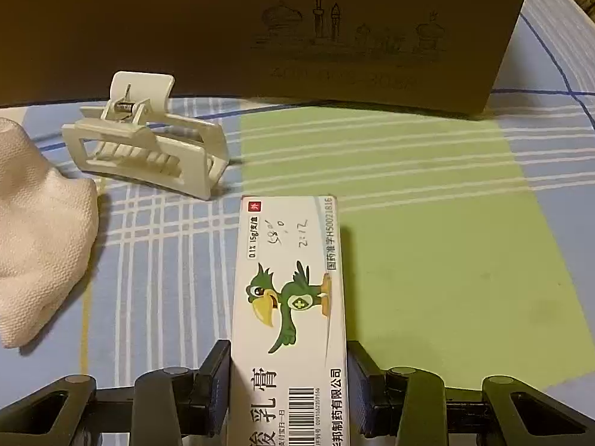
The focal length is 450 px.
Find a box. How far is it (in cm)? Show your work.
Position in the image: (287, 378)
Opposite edges: (231, 336), (345, 335)
Size in pixels = sqrt((345 - 231)**2 + (336 - 335)**2) = 114 px
Actual size ~ 3.5 cm
Distance = focal length * actual size / size in pixels = 450 * 3.5 / 114 = 13.8 cm
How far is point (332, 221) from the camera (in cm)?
15.6
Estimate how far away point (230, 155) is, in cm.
22.7
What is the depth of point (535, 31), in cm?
27.8
